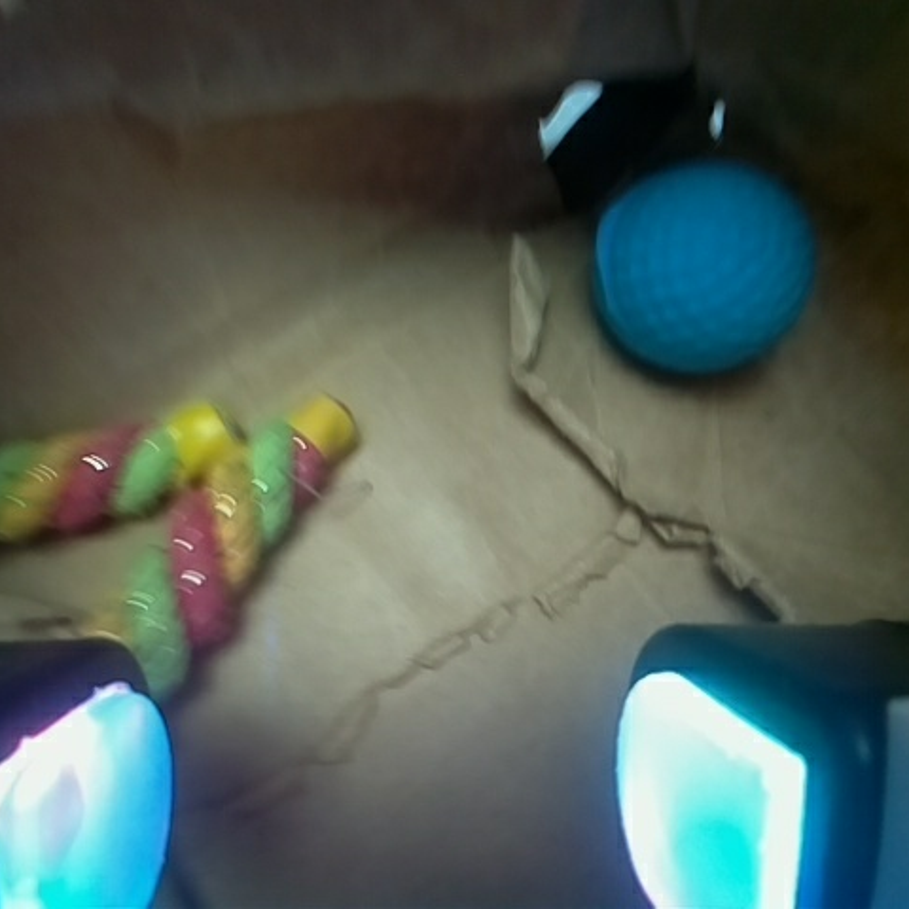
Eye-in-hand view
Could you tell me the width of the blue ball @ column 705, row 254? It measures about 39 millimetres.
